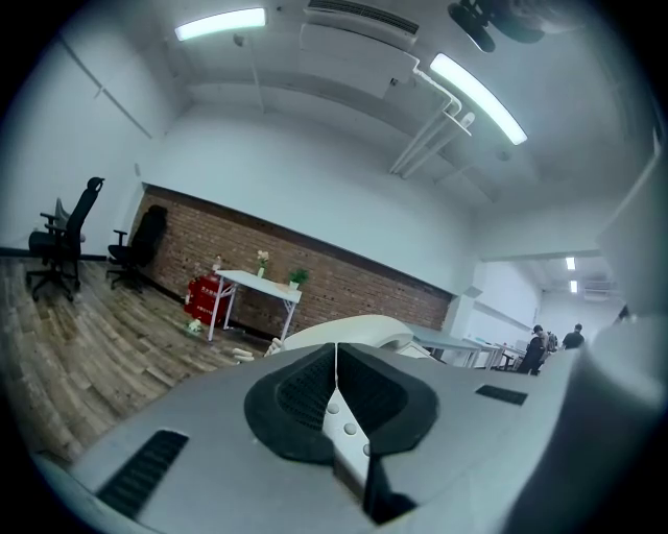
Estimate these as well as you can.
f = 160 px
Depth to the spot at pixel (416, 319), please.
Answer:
Roughly 2.23 metres.
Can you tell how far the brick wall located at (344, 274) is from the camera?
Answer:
Roughly 2.05 metres.
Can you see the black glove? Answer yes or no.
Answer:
No.
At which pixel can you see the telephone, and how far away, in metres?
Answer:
Not in this picture.
